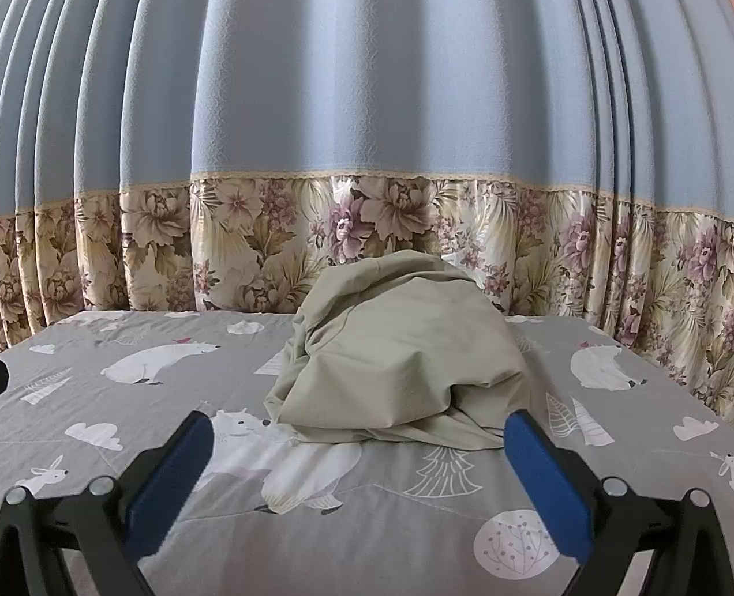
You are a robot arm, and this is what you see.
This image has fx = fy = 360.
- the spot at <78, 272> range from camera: 66.7 cm
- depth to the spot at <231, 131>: 57.5 cm
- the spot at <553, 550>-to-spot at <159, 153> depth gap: 40.3 cm
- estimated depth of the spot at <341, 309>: 43.8 cm
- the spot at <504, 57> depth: 50.4 cm
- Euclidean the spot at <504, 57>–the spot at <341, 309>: 54.0 cm
